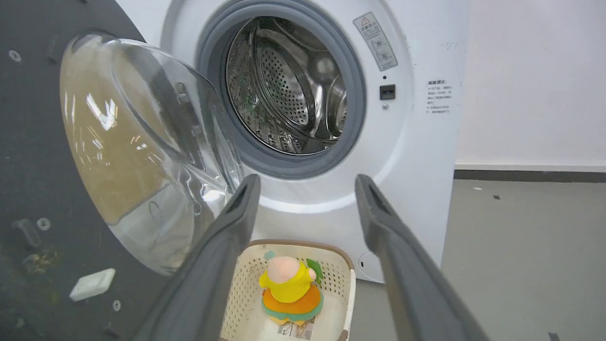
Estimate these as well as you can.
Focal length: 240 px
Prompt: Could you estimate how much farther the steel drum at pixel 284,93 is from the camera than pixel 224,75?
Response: 33.2 centimetres

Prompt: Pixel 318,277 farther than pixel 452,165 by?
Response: 18.9 centimetres

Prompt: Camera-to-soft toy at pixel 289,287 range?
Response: 52.2 centimetres

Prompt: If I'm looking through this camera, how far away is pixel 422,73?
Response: 31.7 centimetres

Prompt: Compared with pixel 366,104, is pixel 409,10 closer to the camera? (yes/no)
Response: yes

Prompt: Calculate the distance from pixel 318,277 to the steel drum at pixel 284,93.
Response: 60.4 centimetres

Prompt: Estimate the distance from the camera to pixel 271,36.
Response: 75.5 centimetres

